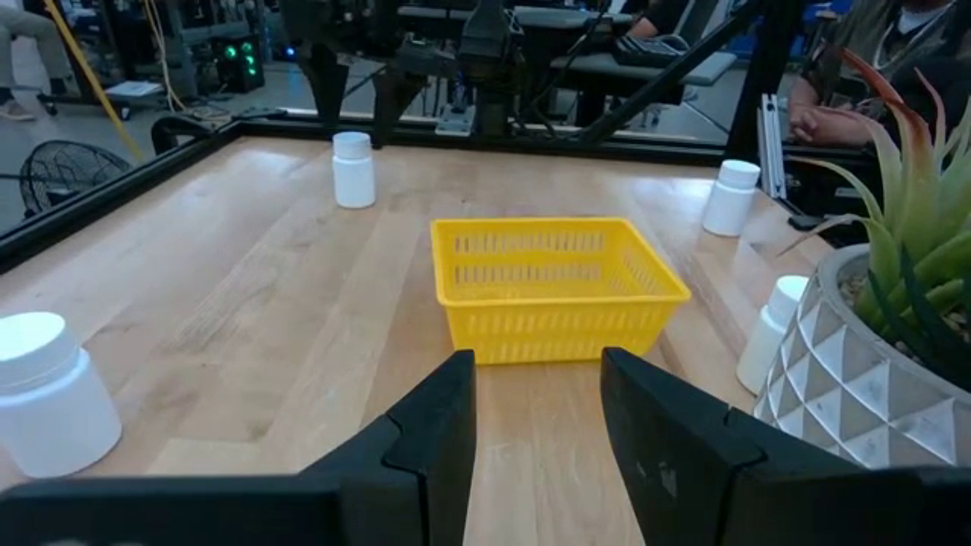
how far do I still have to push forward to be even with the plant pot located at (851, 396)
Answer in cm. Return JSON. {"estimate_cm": 3.6}
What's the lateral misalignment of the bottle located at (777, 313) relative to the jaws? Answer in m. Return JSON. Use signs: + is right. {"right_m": 0.154}
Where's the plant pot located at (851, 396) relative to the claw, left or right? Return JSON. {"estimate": "right"}
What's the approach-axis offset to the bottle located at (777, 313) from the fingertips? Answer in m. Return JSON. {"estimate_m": 0.160}
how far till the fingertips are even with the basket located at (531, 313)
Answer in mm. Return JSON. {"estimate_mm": 169}
